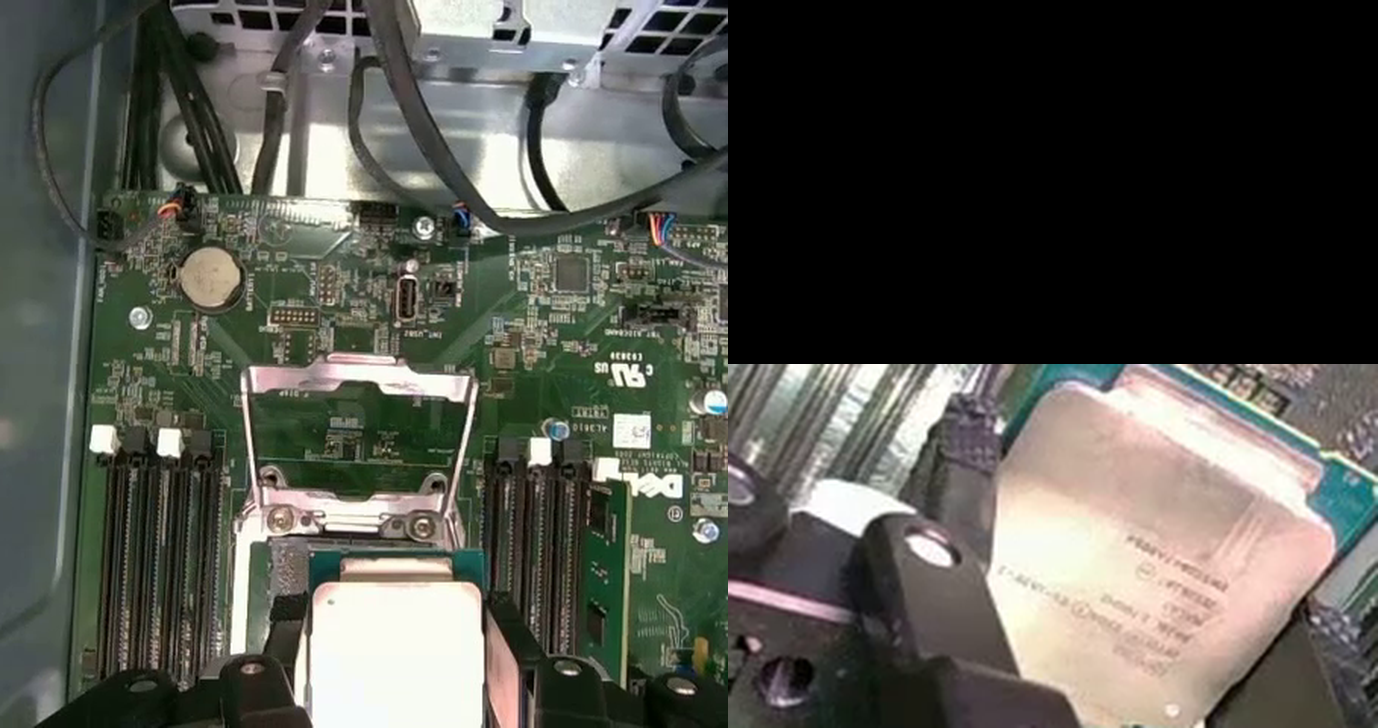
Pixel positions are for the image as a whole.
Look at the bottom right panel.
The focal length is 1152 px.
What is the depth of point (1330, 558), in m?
0.14
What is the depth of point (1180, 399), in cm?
14.4
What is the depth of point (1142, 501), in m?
0.14
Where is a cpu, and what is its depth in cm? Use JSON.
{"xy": [1168, 542], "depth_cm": 14.2}
